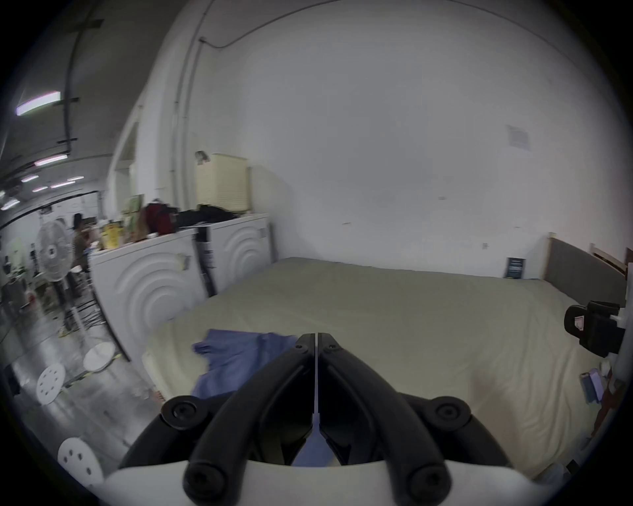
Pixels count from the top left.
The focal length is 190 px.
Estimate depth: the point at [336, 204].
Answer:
Approx. 1.37 meters.
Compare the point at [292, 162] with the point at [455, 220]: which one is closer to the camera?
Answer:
The point at [455, 220].
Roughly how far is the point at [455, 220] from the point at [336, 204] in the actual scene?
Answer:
Approx. 0.86 meters.
